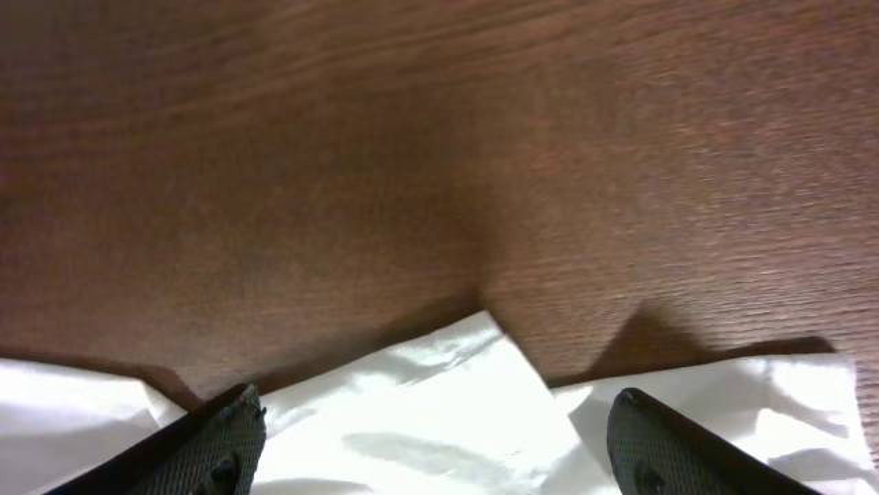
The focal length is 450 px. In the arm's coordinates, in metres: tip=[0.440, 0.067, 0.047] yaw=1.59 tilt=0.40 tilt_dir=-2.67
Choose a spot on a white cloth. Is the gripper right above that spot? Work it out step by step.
White cloth: pixel (434, 418)
Going straight down, the gripper lands at: (466, 337)
Offset right in the picture ≈ -0.011 m
Offset up in the picture ≈ -0.030 m
Picture right, in the arm's axes = (cos(yaw), sin(yaw)) = (cos(1.59), sin(1.59)) = (-0.019, 1.000)
Picture up, in the arm's axes = (-sin(yaw), cos(yaw)) = (-1.000, -0.019)
Move = offset right × picture right + offset up × picture up = -0.011 × (-0.019, 1.000) + (-0.030) × (-1.000, -0.019) = (0.030, -0.010) m
Goal = tip + move = (0.440, 0.067) + (0.030, -0.010) = (0.470, 0.057) m
Length of the move = √(0.030² + (-0.010)²) = 0.032 m
Lined up (within 0.02 m)? 0.032 ≥ 0.02, so no
